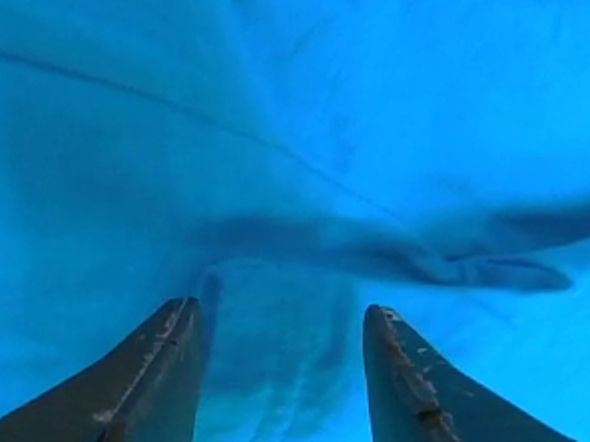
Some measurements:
From the lens, point [467, 218] is about 18.4 centimetres away.
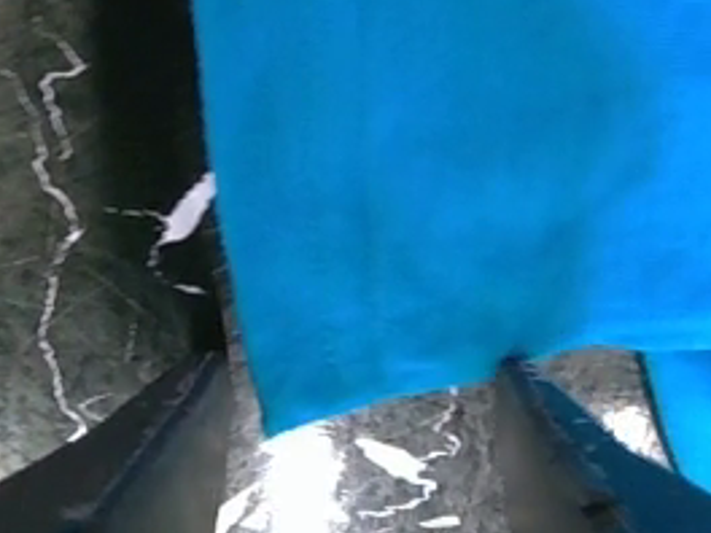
From the lens, point [160, 65] is about 12.7 centimetres away.
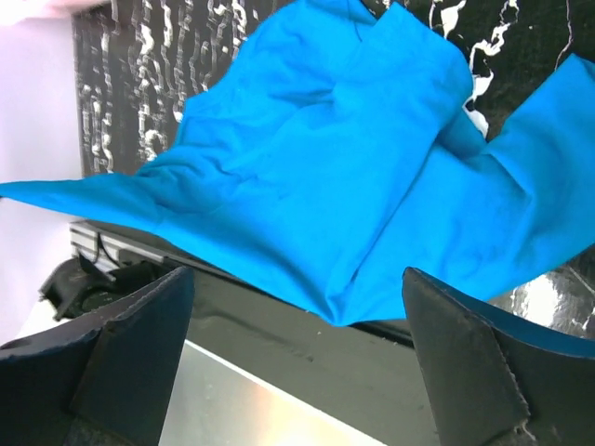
From the lens, point [353, 179] is about 34.1 centimetres away.
